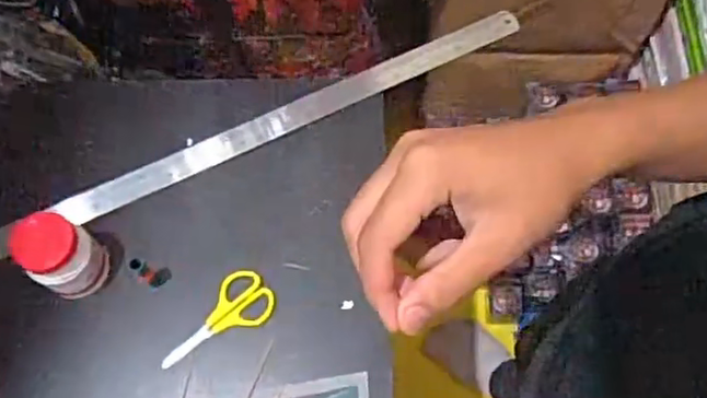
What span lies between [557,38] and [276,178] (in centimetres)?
65.9

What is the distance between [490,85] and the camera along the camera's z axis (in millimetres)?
1261

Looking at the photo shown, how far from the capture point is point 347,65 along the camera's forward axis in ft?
3.42

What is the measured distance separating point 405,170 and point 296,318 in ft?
1.13

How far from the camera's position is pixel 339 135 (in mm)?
715

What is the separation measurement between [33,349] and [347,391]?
17.17 inches

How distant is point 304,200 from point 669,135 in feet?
1.29

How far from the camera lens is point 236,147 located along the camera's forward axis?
28.01 inches

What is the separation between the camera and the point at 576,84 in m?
1.24

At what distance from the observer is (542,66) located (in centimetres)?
121.9

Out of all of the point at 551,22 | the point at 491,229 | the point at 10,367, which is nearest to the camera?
the point at 491,229

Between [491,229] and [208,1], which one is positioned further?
[208,1]

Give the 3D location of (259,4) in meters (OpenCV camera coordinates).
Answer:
(-0.119, -0.248, 0.892)

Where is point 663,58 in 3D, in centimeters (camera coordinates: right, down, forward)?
(52.0, -23.6, 117.4)

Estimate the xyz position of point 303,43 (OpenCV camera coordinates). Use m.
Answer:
(-0.070, -0.218, 0.978)

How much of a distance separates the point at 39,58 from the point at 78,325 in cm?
33.1

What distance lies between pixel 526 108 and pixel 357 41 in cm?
39.5

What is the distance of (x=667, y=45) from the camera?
1.17 meters

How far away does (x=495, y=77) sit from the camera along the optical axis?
1241 mm

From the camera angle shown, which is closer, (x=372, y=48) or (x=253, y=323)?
(x=253, y=323)

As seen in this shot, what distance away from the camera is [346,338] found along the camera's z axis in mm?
640

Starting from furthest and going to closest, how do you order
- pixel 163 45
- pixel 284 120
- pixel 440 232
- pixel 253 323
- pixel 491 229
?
pixel 163 45
pixel 284 120
pixel 253 323
pixel 440 232
pixel 491 229

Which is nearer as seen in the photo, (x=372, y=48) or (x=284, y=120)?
(x=284, y=120)
